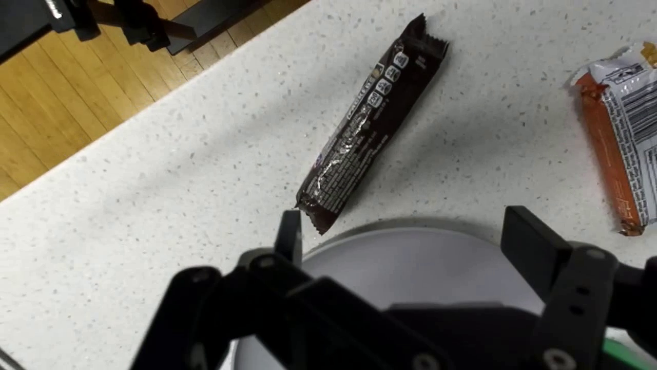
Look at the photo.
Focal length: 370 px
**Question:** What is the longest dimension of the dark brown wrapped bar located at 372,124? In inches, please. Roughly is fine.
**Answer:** Approx. 5 in.

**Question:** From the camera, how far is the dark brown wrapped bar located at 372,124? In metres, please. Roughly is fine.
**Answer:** Approx. 0.22 m.

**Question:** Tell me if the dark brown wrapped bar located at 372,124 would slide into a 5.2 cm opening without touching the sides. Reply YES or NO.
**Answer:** YES.

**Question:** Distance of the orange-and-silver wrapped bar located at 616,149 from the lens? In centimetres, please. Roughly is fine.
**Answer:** Approx. 23 cm.

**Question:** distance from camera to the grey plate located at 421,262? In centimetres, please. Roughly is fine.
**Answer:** Approx. 27 cm.

